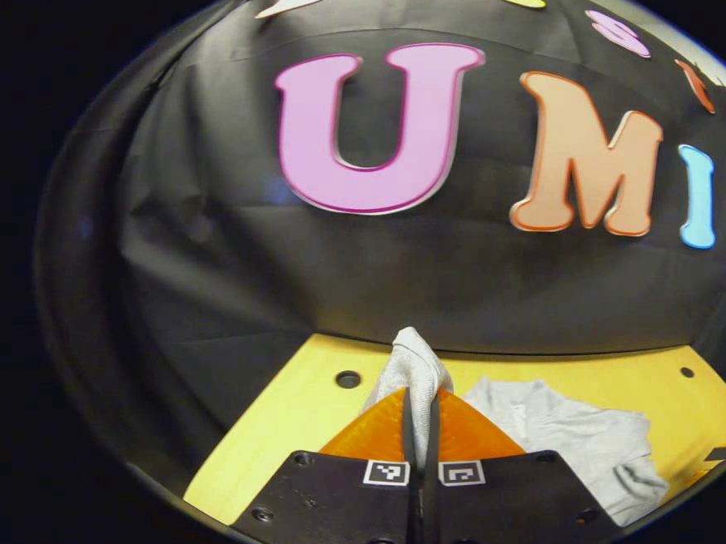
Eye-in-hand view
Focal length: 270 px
**Question:** Figure out whether the surface at 530,195 or the surface at 502,361 is nearer the camera.
**Answer:** The surface at 530,195.

**Question:** From where the camera is, is the surface at 226,182 the more distant one compared to the surface at 548,98?
**Answer:** Yes.

**Question:** Work out how far the surface at 427,93 is from the camera's viewpoint.
**Answer:** 290 mm.

**Question:** Camera distance of the surface at 448,287?
**Answer:** 431 mm.

**Question:** How far from the camera would you say the surface at 367,91 is?
**Answer:** 322 mm.

**Question:** Estimate how far the surface at 548,98 lies from the surface at 502,361 in the physical scene.
**Answer:** 569 mm.

**Question:** How far is the surface at 367,91 from the surface at 448,287?
**Answer:** 393 mm.

**Question:** Judging from the image, how far is the surface at 226,182 from the surface at 427,93?
**Answer:** 379 mm.

